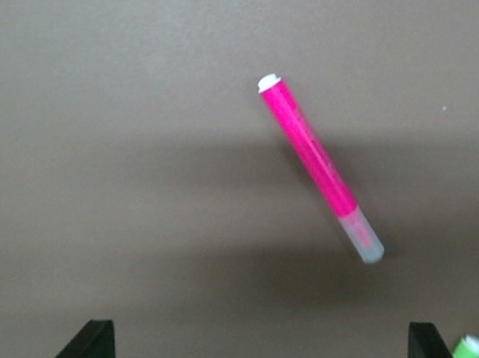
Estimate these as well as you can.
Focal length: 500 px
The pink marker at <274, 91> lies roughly 15.6 cm from the fingertips.
